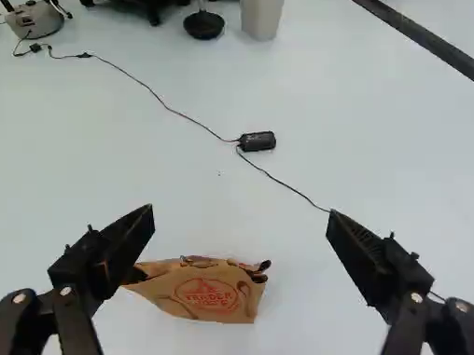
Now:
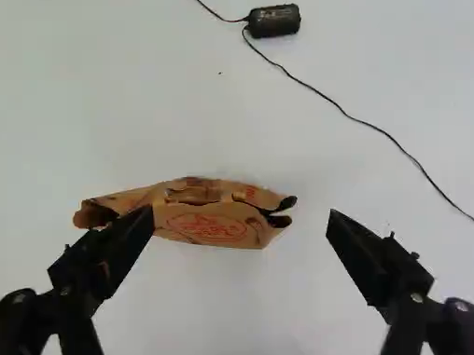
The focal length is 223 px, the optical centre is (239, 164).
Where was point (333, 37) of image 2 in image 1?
[299, 151]
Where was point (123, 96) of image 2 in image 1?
[145, 191]
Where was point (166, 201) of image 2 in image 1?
[181, 265]
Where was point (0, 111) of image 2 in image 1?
[46, 200]
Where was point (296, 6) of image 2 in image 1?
[272, 133]
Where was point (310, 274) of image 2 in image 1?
[296, 350]
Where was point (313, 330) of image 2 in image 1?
out of view
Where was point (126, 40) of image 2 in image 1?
[153, 152]
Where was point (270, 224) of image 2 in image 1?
[254, 281]
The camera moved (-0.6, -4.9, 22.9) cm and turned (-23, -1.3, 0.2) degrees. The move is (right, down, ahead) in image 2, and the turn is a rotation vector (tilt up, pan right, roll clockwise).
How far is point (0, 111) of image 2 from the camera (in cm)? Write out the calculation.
Match in image 1: (46, 200)
Lens distortion: too large to triangulate
Estimated depth ≈ 75.0 cm
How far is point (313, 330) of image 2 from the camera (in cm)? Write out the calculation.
Match in image 1: out of view, so can't triangulate
Estimated depth ≈ 62.4 cm
